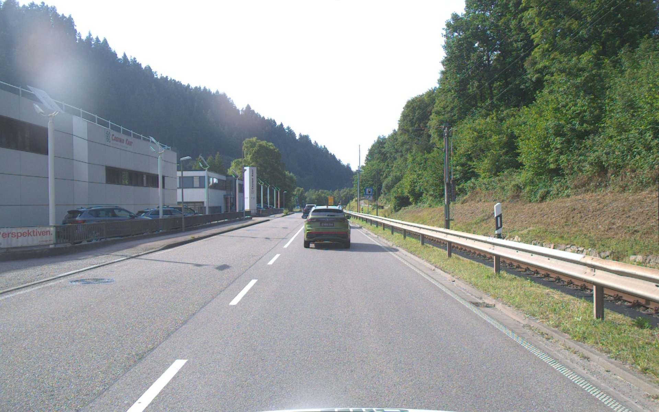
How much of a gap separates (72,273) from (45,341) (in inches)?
245

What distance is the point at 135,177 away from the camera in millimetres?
47019

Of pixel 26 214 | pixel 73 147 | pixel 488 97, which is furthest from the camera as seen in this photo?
pixel 488 97

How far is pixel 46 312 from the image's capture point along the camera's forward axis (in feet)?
25.3

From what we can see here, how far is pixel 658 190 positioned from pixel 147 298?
72.1 ft

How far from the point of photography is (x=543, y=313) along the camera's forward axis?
24.3ft

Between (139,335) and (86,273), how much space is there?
21.1ft

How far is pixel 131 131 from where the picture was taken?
47.5 m

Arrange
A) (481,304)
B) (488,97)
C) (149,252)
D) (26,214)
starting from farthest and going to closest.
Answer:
1. (488,97)
2. (26,214)
3. (149,252)
4. (481,304)

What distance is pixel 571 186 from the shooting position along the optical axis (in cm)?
3215

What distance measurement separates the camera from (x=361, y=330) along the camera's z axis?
23.0 feet

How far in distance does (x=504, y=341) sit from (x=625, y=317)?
1719 millimetres

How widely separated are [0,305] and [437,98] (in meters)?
75.2

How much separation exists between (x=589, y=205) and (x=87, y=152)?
1210 inches

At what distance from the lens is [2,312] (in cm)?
779

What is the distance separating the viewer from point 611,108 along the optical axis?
30.4m

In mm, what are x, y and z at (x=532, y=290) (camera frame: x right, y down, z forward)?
(3109, 1320, 8705)

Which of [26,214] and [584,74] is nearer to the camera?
[26,214]

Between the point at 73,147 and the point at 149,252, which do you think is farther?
the point at 73,147

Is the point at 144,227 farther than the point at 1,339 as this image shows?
Yes

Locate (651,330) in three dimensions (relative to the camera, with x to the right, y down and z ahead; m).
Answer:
(3.51, 1.35, 6.15)

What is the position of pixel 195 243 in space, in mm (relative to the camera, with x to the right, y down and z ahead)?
(-5469, 1514, 21716)

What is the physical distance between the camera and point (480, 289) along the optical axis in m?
9.89
